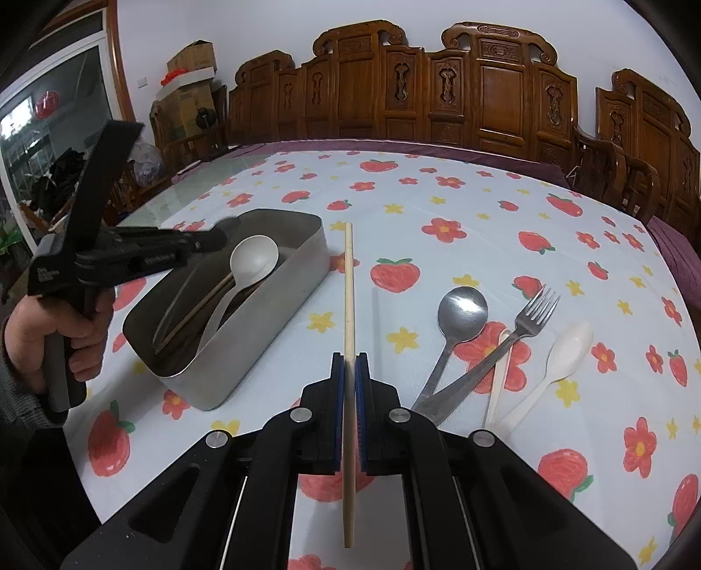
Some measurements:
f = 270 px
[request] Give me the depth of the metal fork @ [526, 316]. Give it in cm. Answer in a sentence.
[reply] Seen from the camera, the metal fork @ [526, 316] lies at a depth of 20.9 centimeters.
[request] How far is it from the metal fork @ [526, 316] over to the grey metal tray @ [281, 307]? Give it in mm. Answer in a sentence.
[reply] The estimated distance from the grey metal tray @ [281, 307] to the metal fork @ [526, 316] is 221 millimeters.
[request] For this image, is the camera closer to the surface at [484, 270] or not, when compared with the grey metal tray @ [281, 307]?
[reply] no
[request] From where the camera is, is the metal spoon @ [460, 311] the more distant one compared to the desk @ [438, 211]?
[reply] no
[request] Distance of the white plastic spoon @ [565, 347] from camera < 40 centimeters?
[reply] yes
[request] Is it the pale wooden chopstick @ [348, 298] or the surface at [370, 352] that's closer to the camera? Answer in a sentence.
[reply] Comparing the pale wooden chopstick @ [348, 298] with the surface at [370, 352], the nearer to the camera is the pale wooden chopstick @ [348, 298].
